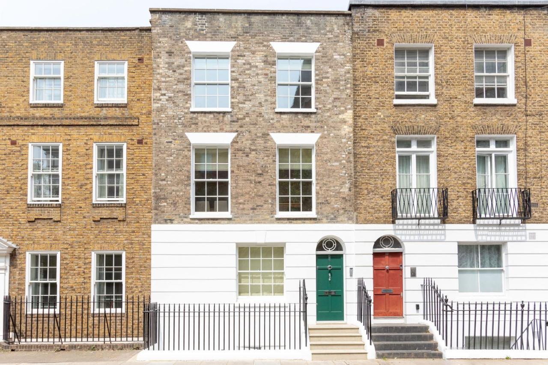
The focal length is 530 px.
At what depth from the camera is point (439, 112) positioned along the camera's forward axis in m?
15.6

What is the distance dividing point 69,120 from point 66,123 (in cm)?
10

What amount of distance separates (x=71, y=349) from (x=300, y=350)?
642 cm

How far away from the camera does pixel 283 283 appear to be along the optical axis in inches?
614

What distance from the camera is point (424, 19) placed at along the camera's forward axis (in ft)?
51.9

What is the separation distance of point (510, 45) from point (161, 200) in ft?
37.3

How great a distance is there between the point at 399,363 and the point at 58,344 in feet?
30.2

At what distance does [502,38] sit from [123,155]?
39.1 ft

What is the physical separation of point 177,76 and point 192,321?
23.4 ft

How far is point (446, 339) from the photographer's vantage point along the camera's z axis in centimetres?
1338

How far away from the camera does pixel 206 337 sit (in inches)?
582

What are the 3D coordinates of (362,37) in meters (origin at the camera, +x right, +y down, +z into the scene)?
(2.65, -4.31, 15.73)

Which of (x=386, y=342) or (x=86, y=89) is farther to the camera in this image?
(x=86, y=89)

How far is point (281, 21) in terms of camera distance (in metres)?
15.9

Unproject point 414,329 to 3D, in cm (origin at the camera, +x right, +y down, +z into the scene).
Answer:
(378, 397, 1424)

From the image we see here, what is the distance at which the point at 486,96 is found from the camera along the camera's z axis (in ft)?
52.4

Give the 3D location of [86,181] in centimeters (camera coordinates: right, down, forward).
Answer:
(-565, -4, 1590)

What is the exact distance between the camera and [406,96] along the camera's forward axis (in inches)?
628

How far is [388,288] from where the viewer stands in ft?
50.3
